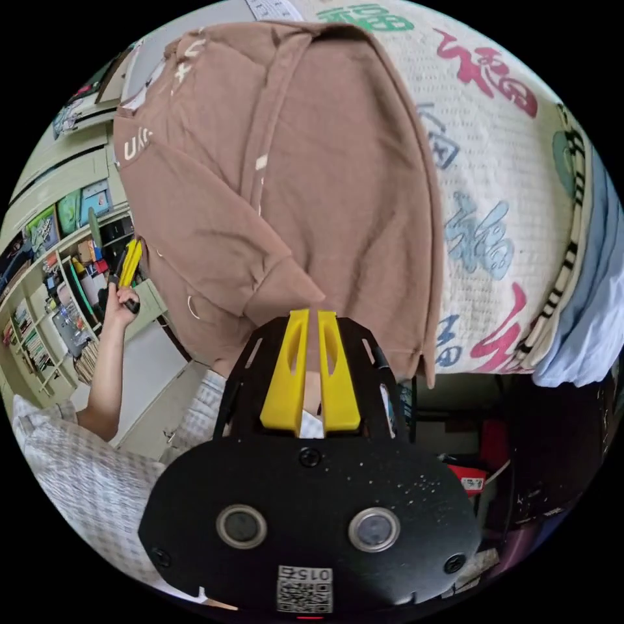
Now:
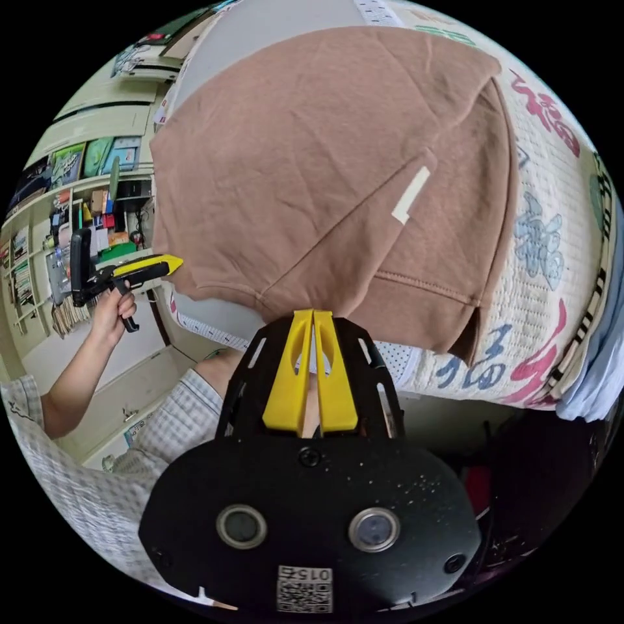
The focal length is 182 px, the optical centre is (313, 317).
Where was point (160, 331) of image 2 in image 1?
[180, 350]
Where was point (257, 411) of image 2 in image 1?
[255, 410]
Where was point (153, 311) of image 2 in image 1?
[168, 334]
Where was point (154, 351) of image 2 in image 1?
[178, 370]
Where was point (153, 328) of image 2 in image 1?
[172, 349]
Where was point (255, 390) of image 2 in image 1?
on the gripper
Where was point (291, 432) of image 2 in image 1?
on the gripper
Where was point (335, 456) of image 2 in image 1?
on the gripper
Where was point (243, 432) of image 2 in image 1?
on the gripper
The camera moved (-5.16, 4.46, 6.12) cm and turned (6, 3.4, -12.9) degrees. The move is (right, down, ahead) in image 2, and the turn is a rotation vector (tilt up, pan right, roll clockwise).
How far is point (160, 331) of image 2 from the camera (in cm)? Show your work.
In image 1: (180, 350)
Lens distortion: too large to triangulate
Depth ≈ 193.9 cm
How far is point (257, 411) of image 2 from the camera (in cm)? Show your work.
In image 1: (255, 410)
Lens distortion: too large to triangulate
Depth ≈ 6.2 cm
